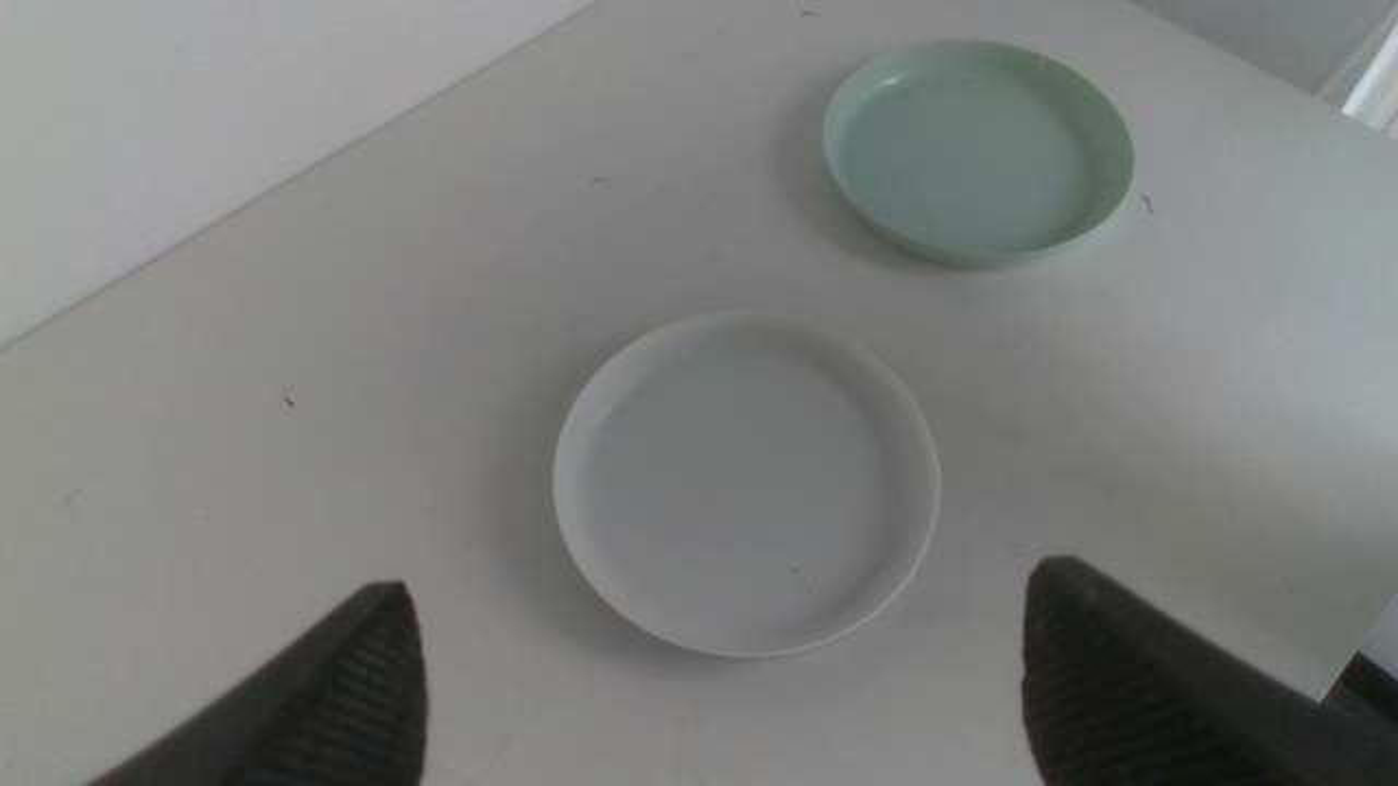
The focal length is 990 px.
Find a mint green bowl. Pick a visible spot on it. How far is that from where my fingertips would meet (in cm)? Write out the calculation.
Where the fingertips would meet: at (731, 650), depth: about 11.9 cm
Mint green bowl: at (977, 140), depth: about 67.5 cm
Ahead = object depth - fingertip depth = 67.5 - 11.9 = 55.6 cm
Right of the fingertips: about 18.6 cm
Down from the fingertips: about -20.3 cm
Total distance = sqrt(ahead^2 + right^2 + down^2) = sqrt(55.6^2 + 18.6^2 + (-20.3)^2) = 62.0 cm
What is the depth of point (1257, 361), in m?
0.553
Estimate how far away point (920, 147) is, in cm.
67.4
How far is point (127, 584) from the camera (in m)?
0.486
